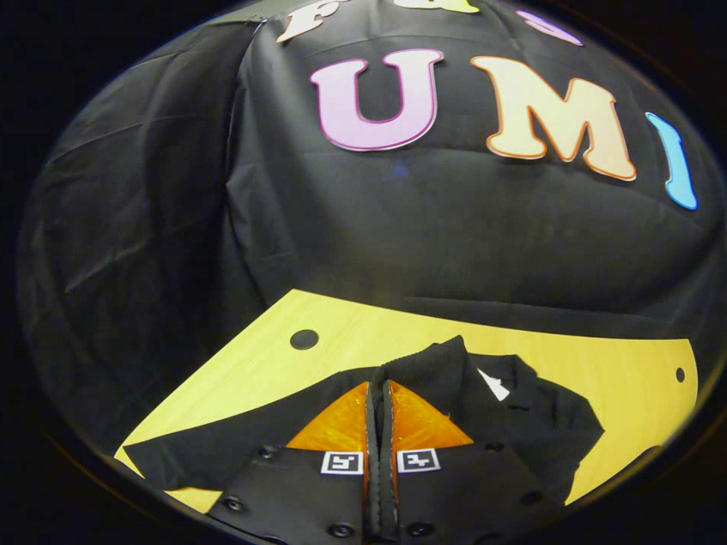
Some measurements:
**The spot at x=170, y=253 farther than the spot at x=559, y=216 by?**
185 millimetres.

**Tell me how far it is between the spot at x=559, y=216 and the spot at x=422, y=293.**
364 millimetres.

**Would the spot at x=269, y=232 be farther from the viewpoint than the spot at x=422, y=293?**
Yes.

